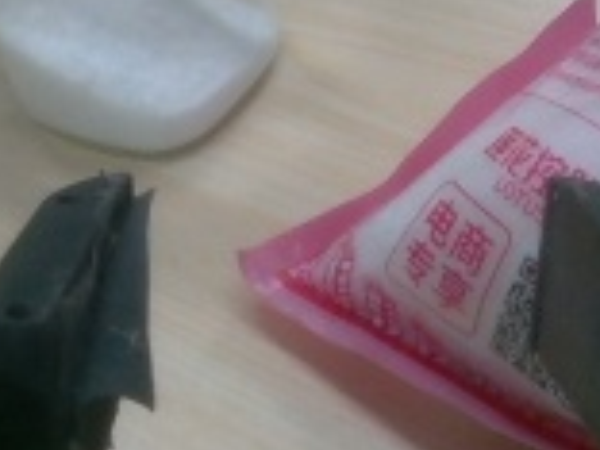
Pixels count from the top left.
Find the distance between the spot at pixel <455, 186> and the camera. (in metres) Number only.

0.16

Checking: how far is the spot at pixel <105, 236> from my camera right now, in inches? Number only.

3

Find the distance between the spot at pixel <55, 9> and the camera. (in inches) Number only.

8

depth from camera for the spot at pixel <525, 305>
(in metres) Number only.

0.15

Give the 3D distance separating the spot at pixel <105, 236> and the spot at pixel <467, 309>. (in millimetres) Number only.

90

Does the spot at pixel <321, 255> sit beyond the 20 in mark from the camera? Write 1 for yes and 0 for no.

0

